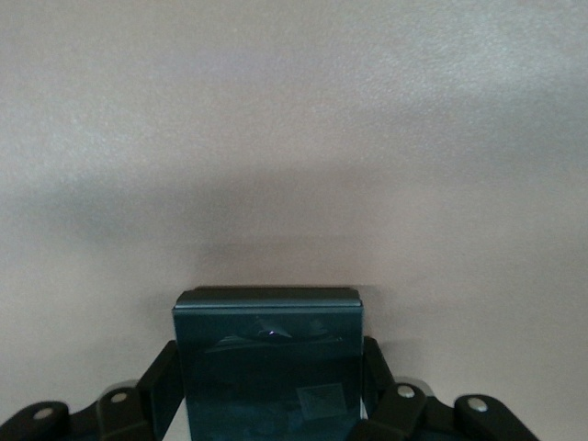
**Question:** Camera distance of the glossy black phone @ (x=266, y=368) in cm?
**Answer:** 13.1 centimetres

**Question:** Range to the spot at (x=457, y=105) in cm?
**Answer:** 12.3 centimetres

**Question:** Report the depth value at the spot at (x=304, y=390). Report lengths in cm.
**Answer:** 13.3 centimetres

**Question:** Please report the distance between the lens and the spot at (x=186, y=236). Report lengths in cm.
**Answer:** 13.9 centimetres

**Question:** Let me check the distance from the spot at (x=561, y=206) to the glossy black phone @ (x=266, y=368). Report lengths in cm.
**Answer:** 12.4 centimetres

